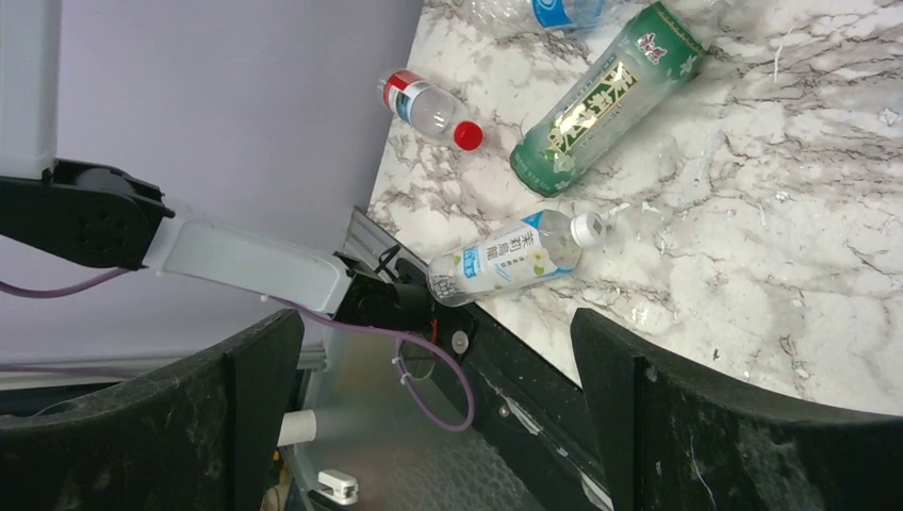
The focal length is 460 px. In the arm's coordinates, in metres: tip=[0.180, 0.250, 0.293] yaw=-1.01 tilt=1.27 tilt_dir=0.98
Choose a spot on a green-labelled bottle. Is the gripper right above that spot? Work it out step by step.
Green-labelled bottle: at (650, 61)
Spot straight below the gripper: (764, 328)
Gap right in the picture ≈ -0.030 m
Gap up in the picture ≈ 0.196 m
Picture right, in the arm's axes = (cos(yaw), sin(yaw)) = (cos(-1.01), sin(-1.01)) = (0.532, -0.847)
Picture up, in the arm's axes = (-sin(yaw), cos(yaw)) = (0.847, 0.532)
Move = gap right × picture right + gap up × picture up = -0.030 × (0.532, -0.847) + 0.196 × (0.847, 0.532) = (0.150, 0.130) m
Goal = tip + move = (0.180, 0.250) + (0.150, 0.130) = (0.330, 0.380) m
Length of the move = √(0.150² + 0.130²) = 0.198 m
Lined up (within 0.02 m)? 0.198 ≥ 0.02, so no
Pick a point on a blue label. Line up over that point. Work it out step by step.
Blue label: at (472, 254)
Spot straight below the gripper: (764, 328)
Gap right in the picture ≈ -0.234 m
Gap up in the picture ≈ 0.082 m
Picture right, in the arm's axes = (cos(yaw), sin(yaw)) = (cos(-1.01), sin(-1.01)) = (0.532, -0.847)
Picture up, in the arm's axes = (-sin(yaw), cos(yaw)) = (0.847, 0.532)
Move = gap right × picture right + gap up × picture up = -0.234 × (0.532, -0.847) + 0.082 × (0.847, 0.532) = (-0.055, 0.242) m
Goal = tip + move = (0.180, 0.250) + (-0.055, 0.242) = (0.125, 0.492) m
Length of the move = √((-0.055)² + 0.242²) = 0.248 m
Already lined up (within 0.02 m)? 0.248 ≥ 0.02, so no
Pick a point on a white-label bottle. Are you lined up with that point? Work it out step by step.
White-label bottle: at (531, 250)
Spot straight below the gripper: (764, 328)
Gap right in the picture ≈ -0.157 m
Gap up in the picture ≈ 0.074 m
Picture right, in the arm's axes = (cos(yaw), sin(yaw)) = (cos(-1.01), sin(-1.01)) = (0.532, -0.847)
Picture up, in the arm's axes = (-sin(yaw), cos(yaw)) = (0.847, 0.532)
Move = gap right × picture right + gap up × picture up = -0.157 × (0.532, -0.847) + 0.074 × (0.847, 0.532) = (-0.021, 0.172) m
Goal = tip + move = (0.180, 0.250) + (-0.021, 0.172) = (0.159, 0.422) m
Length of the move = √((-0.021)² + 0.172²) = 0.173 m
Lined up (within 0.02 m)? 0.173 ≥ 0.02, so no
